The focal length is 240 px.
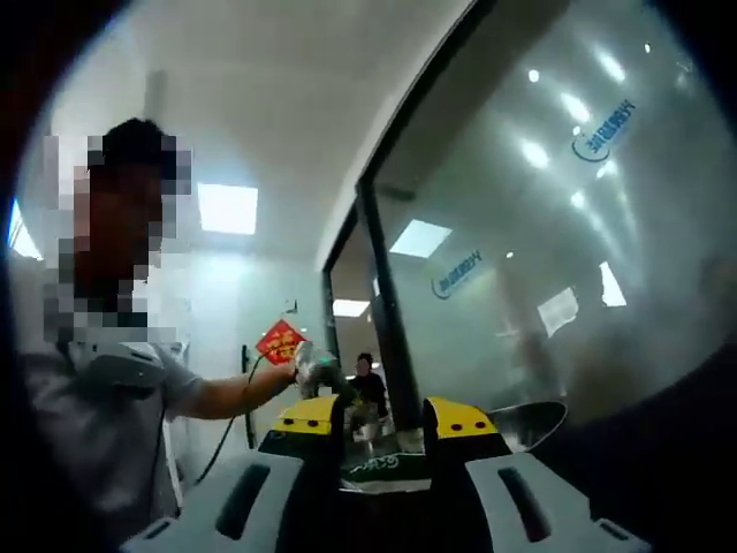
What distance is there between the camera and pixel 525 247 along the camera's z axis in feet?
1.783

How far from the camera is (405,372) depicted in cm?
97.8

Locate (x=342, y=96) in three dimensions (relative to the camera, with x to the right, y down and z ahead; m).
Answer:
(-0.201, -0.995, 1.013)

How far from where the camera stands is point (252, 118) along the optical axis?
1005 mm

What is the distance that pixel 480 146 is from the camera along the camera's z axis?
26.40 inches

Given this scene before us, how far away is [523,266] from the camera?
1.805 ft

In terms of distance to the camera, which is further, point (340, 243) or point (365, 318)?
point (340, 243)

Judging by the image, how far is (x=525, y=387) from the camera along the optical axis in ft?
1.641

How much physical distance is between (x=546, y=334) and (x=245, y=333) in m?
1.928

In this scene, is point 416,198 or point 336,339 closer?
point 416,198

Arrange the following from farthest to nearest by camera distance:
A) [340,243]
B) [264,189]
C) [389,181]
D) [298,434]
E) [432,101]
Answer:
[340,243], [264,189], [389,181], [432,101], [298,434]

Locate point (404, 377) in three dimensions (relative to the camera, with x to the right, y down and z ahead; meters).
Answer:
(0.103, 0.398, 0.968)

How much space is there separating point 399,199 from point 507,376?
90.4cm

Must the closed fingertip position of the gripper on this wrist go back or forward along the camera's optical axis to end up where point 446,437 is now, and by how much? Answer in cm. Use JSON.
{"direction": "back", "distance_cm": 5.9}

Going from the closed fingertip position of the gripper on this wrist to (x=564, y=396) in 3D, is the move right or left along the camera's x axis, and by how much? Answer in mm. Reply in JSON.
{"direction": "right", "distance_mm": 412}

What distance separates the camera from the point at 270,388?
1.611ft

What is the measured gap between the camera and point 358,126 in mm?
1187

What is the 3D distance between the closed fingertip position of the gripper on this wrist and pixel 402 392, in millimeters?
902

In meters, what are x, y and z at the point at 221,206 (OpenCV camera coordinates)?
(-1.200, -0.573, 1.500)

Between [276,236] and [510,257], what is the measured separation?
179.2 cm

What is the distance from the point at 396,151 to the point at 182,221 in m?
1.786

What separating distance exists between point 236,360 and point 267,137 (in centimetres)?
157.9

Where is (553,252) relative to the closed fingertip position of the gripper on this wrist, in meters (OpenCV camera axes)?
(0.398, -0.125, 0.342)

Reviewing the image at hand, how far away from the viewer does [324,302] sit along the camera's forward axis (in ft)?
6.815

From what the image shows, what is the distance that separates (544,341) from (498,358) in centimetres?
15.4

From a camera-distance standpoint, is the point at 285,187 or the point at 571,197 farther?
the point at 285,187

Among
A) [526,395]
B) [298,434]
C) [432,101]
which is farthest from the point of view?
[432,101]
